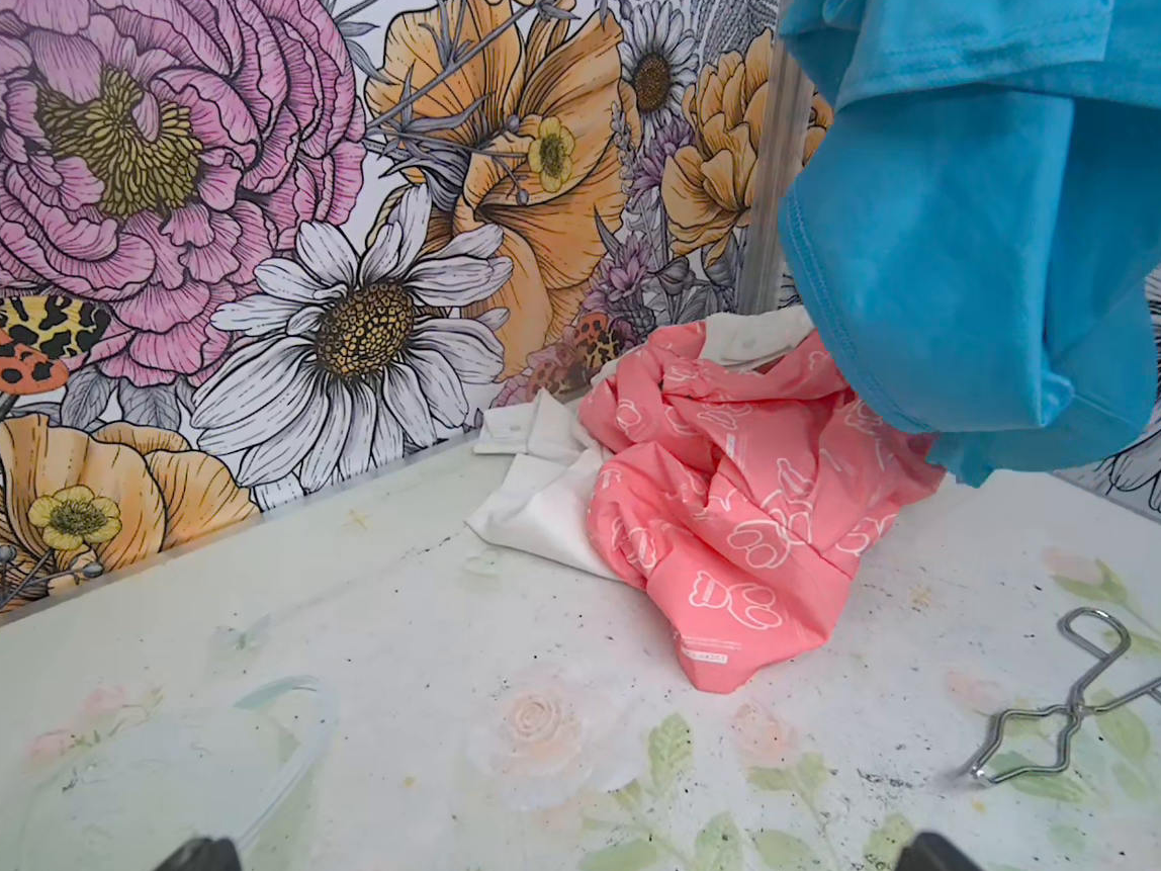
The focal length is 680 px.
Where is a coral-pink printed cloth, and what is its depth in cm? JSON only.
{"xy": [735, 506], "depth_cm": 46.6}
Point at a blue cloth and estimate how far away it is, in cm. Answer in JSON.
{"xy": [1039, 170], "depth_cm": 25.5}
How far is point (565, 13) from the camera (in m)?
0.65
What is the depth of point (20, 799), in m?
0.42
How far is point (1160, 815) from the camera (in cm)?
40.7
